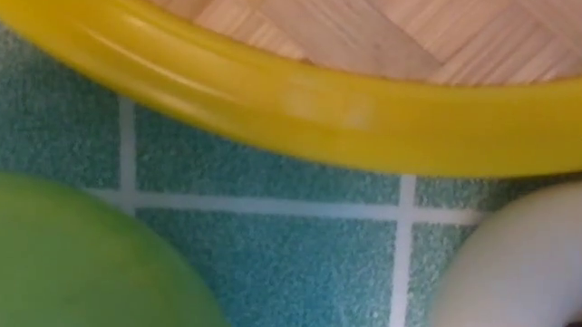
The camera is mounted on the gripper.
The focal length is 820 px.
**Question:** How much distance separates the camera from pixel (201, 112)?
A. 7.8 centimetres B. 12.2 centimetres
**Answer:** B

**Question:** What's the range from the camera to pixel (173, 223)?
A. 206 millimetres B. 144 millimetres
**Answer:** B

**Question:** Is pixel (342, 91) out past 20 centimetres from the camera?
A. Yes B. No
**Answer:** B

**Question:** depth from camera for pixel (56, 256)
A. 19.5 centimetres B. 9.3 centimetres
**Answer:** B

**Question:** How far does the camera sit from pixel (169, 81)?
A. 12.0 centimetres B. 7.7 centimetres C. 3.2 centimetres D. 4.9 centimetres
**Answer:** A

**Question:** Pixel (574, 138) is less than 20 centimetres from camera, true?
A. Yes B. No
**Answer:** A

